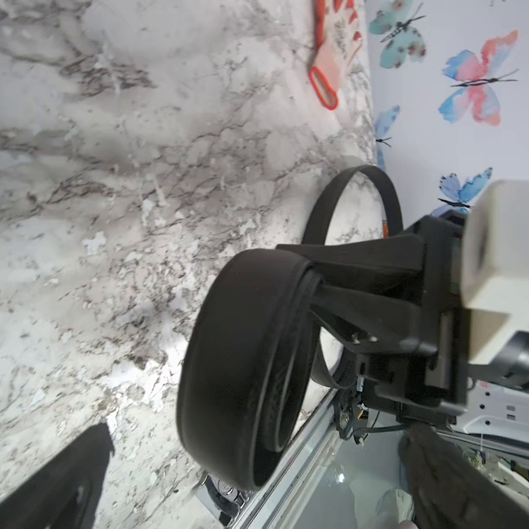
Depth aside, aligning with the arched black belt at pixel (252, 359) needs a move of 0.0 cm to the right and 1.5 cm up.
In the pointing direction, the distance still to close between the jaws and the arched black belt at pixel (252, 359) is 1.8 cm.
